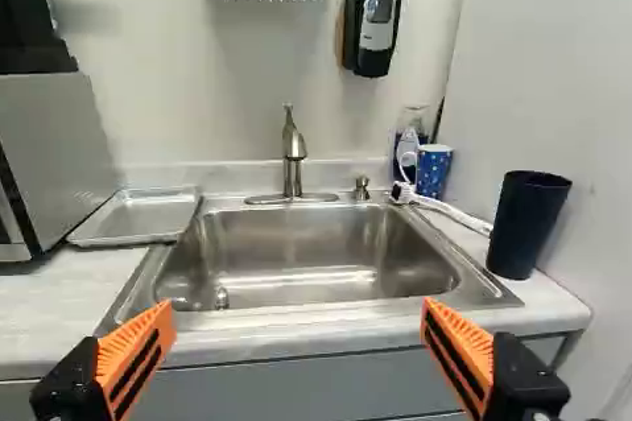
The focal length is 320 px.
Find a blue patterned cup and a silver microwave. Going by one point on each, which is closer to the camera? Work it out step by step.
Blue patterned cup: at (433, 156), depth ≈ 79.1 cm
Silver microwave: at (1, 160), depth ≈ 48.2 cm
Compare the depths: 48.2 < 79.1
Closer: silver microwave
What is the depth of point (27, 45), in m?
0.565
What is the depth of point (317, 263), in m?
0.899
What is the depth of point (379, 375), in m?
0.478
